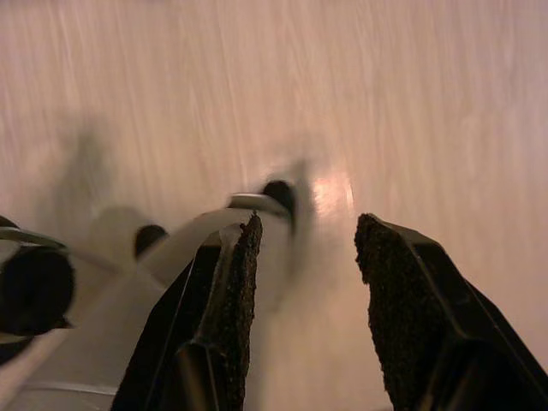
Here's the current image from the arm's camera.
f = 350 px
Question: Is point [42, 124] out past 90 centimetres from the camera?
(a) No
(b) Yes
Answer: (a)

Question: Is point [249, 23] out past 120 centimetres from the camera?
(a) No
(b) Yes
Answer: (a)

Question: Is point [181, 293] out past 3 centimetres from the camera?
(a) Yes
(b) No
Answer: (a)

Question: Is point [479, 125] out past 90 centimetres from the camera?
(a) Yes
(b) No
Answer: (b)

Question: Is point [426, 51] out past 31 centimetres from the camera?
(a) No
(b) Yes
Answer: (b)

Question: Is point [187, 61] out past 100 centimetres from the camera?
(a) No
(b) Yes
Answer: (a)

